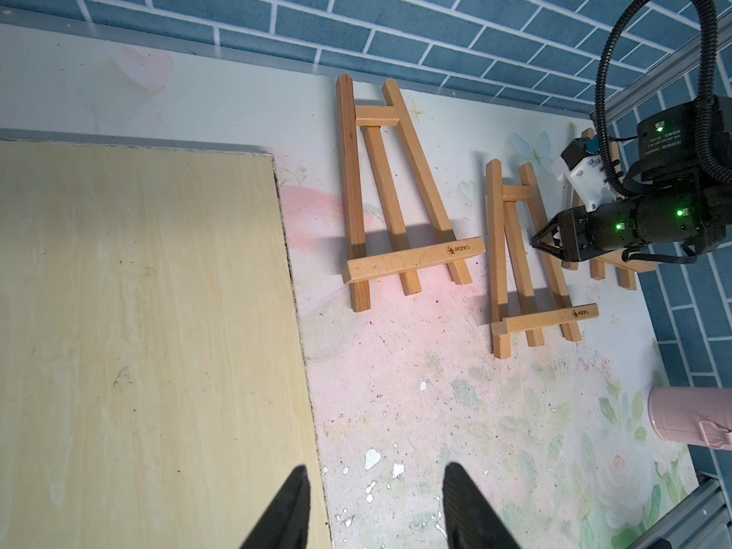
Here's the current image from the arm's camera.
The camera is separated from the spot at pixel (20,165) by 27.7 cm.
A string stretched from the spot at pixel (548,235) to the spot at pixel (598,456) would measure 33.9 cm.
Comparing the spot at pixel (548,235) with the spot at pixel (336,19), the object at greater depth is the spot at pixel (548,235).
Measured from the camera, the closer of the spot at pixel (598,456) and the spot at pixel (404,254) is the spot at pixel (404,254).
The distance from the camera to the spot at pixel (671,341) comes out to 60.3 cm.
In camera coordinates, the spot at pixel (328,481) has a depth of 31.3 cm.
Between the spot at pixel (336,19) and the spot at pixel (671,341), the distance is 81.5 cm.
